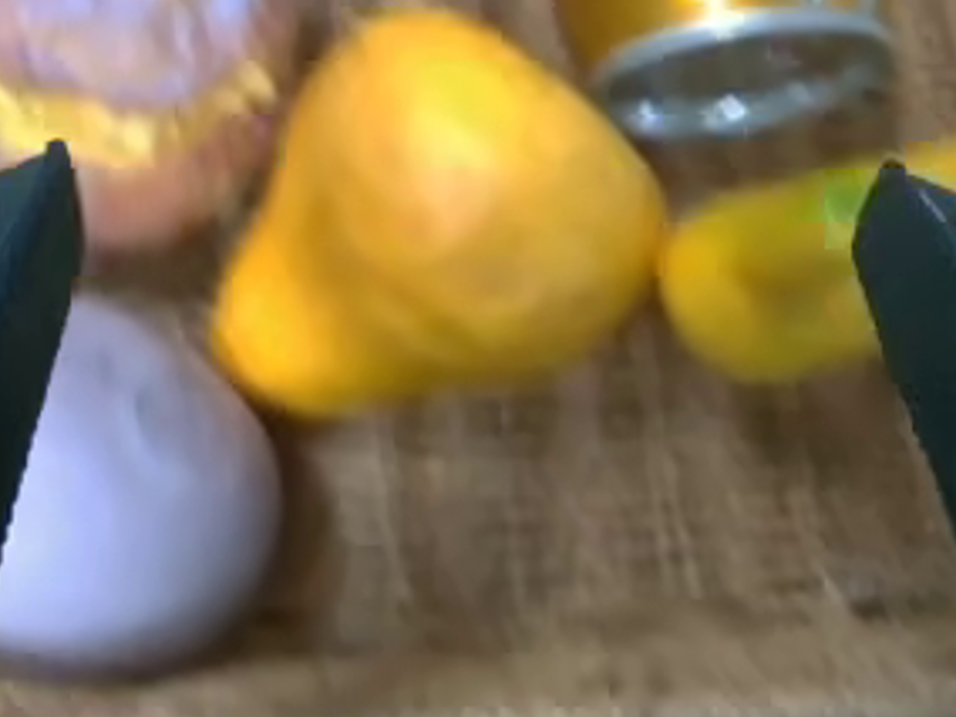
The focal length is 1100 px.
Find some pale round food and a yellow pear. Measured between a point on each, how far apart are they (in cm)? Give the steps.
Pale round food: at (143, 533), depth ≈ 18.1 cm
Yellow pear: at (442, 264), depth ≈ 17.8 cm
Gap across the image ≈ 6.6 cm
Depth gap = 18.1 - 17.8 = 0.3 cm
Straight-line distance = √(gap across the image² + depth gap²) = √(6.6² + 0.3²) = 6.6 cm
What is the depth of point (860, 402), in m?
0.236
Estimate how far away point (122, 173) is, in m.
0.202
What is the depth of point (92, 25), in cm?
19.0
